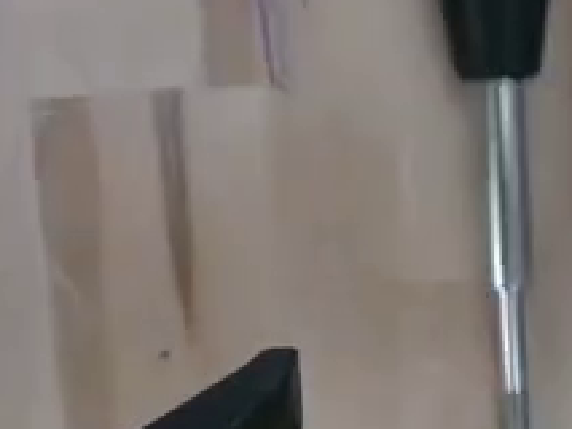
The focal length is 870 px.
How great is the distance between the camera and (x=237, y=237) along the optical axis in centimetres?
17.5

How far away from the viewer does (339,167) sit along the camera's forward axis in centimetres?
17.4

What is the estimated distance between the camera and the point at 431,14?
172 mm

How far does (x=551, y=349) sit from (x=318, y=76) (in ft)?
0.241

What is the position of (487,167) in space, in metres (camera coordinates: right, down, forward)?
(0.041, -0.010, 0.173)

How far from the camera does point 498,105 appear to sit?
17.1 centimetres

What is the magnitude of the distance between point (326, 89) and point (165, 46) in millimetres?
31

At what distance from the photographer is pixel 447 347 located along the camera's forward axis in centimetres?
17.5

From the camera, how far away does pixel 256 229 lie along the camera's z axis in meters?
0.175

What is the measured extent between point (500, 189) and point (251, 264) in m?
0.052

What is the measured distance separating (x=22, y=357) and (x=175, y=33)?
6.9 cm

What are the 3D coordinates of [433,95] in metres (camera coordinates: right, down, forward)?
(0.030, -0.024, 0.173)

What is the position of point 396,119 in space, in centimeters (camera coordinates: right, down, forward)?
(2.2, -1.9, 17.3)

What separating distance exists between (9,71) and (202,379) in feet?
0.226

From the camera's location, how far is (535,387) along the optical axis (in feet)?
0.574

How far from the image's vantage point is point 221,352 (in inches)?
6.96

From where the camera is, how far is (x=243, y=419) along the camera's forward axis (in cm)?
8.5
